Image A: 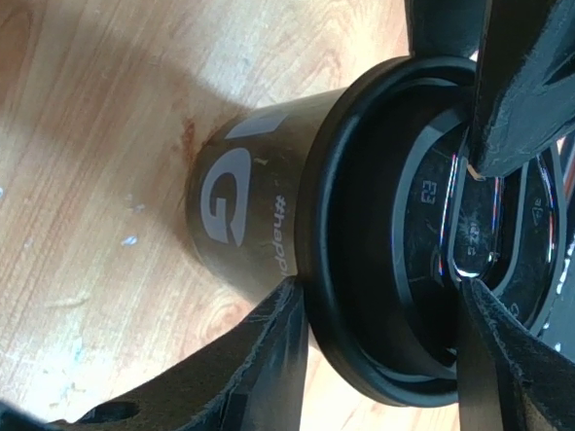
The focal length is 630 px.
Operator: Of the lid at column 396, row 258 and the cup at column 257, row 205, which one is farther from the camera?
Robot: The cup.
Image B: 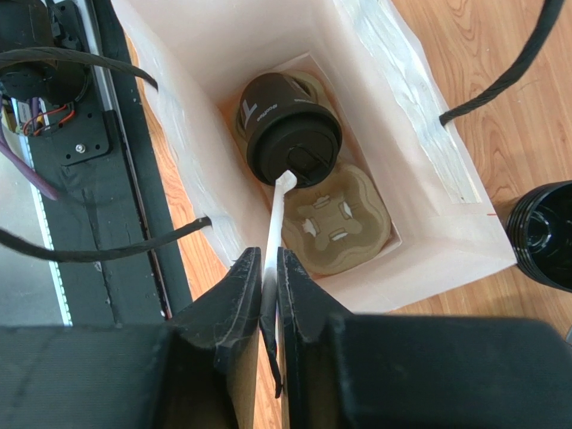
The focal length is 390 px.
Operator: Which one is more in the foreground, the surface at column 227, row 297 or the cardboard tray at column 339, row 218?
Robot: The surface at column 227, row 297.
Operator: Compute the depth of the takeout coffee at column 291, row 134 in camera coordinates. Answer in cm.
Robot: 32.0 centimeters.
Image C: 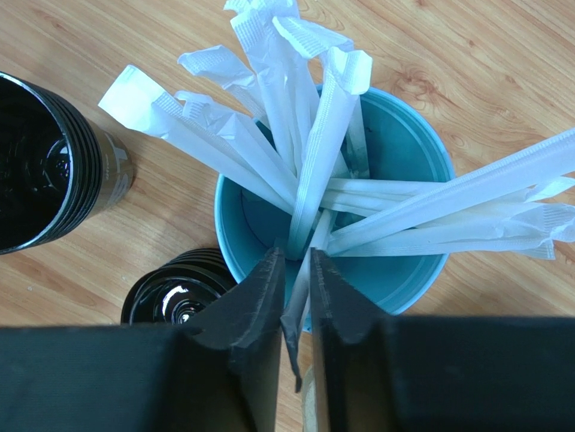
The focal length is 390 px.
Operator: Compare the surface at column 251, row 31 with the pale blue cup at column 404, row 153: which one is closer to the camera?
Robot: The surface at column 251, row 31.
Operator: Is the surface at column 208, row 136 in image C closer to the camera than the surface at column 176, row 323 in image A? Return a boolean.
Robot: True
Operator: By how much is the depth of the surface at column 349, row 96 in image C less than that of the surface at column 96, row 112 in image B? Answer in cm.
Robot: 33.9 centimeters.
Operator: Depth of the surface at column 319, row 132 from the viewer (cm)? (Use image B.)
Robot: 32.9 centimeters.
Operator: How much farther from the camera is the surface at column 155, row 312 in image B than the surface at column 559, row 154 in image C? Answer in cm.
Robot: 34.7 centimeters.
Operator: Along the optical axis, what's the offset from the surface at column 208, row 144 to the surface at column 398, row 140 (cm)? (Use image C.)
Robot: 6.2 centimeters.
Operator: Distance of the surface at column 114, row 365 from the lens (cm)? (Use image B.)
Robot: 3.1 centimeters.
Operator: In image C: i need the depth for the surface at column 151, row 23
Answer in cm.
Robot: 30.0 centimeters.
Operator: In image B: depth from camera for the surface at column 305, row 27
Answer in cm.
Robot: 33.5 centimeters.
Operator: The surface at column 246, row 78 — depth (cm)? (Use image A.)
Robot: 23.0 centimeters.
